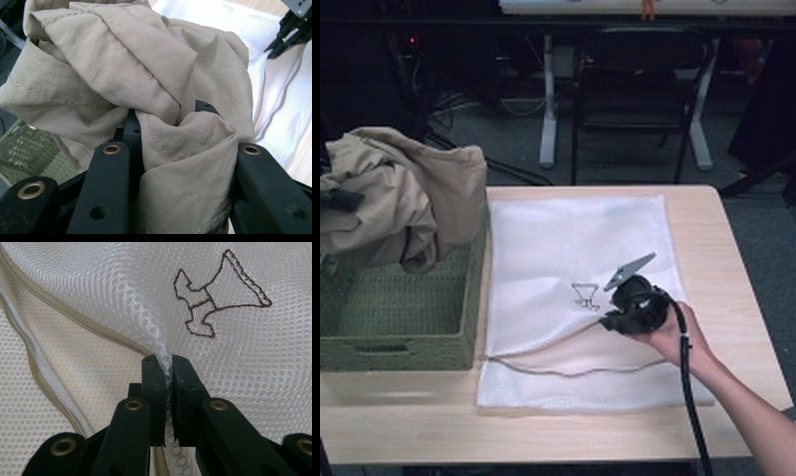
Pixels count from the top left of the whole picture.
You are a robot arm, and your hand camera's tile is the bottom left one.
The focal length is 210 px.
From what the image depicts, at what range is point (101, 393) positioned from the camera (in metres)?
0.14

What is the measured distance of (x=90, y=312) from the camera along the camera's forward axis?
5.82 inches

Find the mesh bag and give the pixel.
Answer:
(85, 300)

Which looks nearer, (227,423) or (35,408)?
(227,423)

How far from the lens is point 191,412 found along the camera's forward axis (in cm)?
8.0

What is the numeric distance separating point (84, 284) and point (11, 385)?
8.8 cm

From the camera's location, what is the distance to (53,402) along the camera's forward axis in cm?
13.8

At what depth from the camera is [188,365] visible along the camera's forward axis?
0.335 feet

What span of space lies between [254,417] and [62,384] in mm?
126

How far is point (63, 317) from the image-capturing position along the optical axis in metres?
0.17

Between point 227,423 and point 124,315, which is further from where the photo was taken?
point 124,315

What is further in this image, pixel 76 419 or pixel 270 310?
pixel 270 310

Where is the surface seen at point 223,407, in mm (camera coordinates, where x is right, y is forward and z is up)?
(23, 73, -16)

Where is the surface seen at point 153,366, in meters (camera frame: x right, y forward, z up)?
(-0.001, 0.101, -0.003)

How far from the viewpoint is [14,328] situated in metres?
0.16

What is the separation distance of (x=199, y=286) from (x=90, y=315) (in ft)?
0.31

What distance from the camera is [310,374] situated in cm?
13.9

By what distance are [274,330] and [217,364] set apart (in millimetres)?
61
